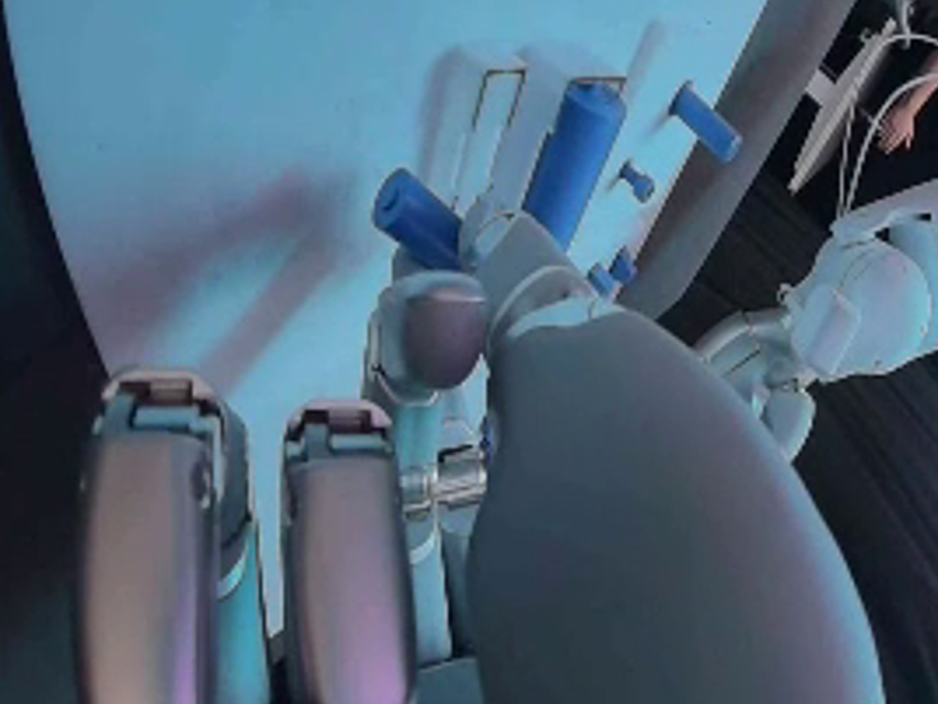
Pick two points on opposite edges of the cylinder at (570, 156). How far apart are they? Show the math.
Actual span ≈ 2.3 cm
Edges: (542, 145), (600, 169)
Span in pixels = sqrt((600 - 542)^2 + (169 - 145)^2) = 63 px
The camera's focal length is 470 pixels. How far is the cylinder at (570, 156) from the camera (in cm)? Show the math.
Distance from the camera = focal length * actual span / span in pixels = 470 * 2.3 / 63 = 17.2 cm
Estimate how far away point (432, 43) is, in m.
0.12
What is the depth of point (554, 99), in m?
0.15
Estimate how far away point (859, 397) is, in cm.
155.3
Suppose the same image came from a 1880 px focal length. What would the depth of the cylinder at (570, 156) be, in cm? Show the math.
Distance from the camera = focal length * actual span / span in pixels = 1880 * 2.3 / 63 = 68.6 cm
